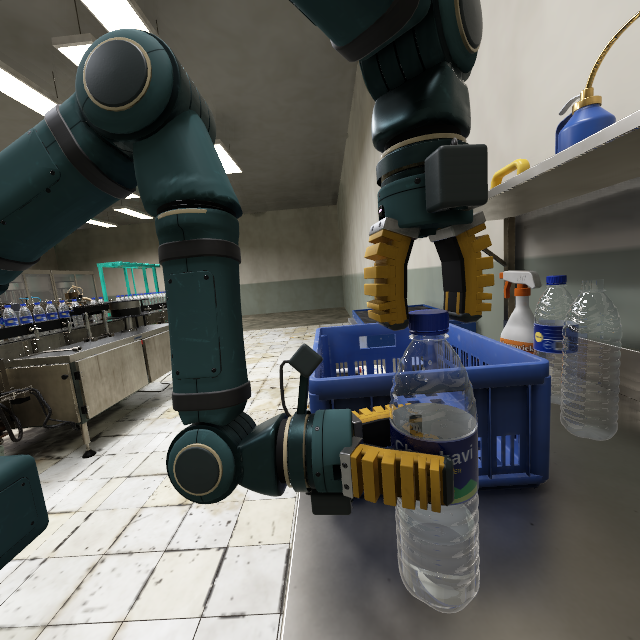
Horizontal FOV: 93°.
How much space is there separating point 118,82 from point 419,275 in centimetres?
193.6

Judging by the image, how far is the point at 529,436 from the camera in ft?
1.231

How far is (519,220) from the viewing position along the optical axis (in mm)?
944

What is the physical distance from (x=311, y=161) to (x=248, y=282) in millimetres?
5855

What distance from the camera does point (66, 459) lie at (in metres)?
2.297

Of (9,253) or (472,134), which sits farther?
(472,134)

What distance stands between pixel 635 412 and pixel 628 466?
208mm

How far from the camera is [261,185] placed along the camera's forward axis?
26.970 ft

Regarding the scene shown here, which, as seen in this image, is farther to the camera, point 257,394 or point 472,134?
point 257,394

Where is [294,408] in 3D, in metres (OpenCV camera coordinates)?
(-0.240, 0.833, 2.851)

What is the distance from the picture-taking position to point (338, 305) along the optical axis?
11.711 meters

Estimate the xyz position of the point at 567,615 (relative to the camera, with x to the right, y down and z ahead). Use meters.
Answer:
(0.205, 0.245, 0.251)

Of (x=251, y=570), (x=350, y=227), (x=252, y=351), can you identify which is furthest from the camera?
(x=350, y=227)

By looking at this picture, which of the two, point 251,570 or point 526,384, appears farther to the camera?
point 251,570

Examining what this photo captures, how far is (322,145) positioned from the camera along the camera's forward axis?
6.062 metres

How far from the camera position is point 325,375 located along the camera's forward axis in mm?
756

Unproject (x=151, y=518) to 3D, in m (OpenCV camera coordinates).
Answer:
(-0.902, 1.062, 1.621)

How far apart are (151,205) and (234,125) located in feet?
19.070

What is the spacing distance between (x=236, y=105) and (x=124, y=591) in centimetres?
536.0

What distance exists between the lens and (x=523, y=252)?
938mm

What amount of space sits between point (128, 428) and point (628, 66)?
3.490m

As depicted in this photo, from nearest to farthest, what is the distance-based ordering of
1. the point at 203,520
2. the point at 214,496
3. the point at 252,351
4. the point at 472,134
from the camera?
1. the point at 214,496
2. the point at 472,134
3. the point at 203,520
4. the point at 252,351

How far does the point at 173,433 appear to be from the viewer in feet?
8.410
